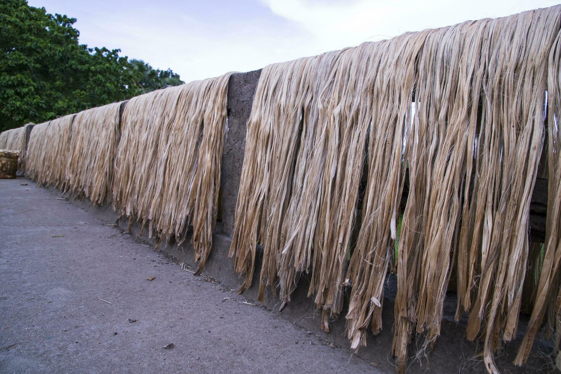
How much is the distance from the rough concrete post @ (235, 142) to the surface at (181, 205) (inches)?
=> Best guess: 18 in.
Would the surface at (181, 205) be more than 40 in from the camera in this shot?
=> yes
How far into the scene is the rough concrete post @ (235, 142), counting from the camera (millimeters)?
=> About 2004 mm.
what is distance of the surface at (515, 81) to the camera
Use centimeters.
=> Looks like 117 cm.
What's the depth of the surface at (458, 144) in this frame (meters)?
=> That's 1.22 m.
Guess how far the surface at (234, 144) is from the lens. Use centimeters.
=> Somewhere near 201 cm.
